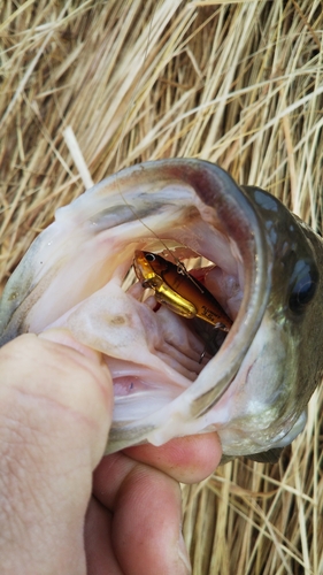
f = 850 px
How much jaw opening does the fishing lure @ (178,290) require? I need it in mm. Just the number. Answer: 16
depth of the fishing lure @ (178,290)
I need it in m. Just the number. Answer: 0.360
